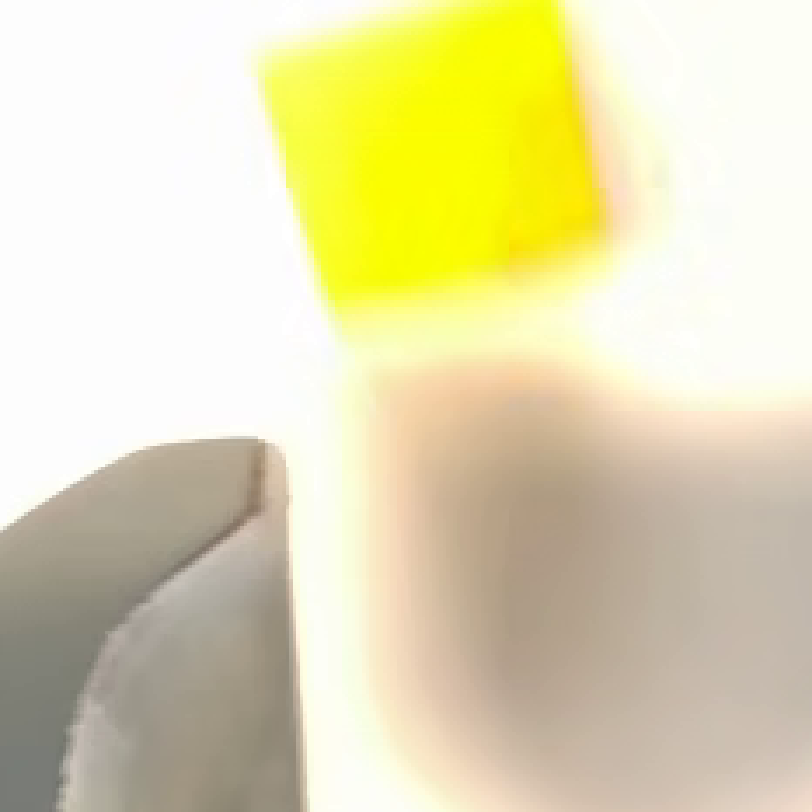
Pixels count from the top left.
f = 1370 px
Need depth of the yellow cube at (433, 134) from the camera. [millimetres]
It's roughly 213 millimetres from the lens.
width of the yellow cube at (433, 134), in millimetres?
Looks like 47 millimetres.
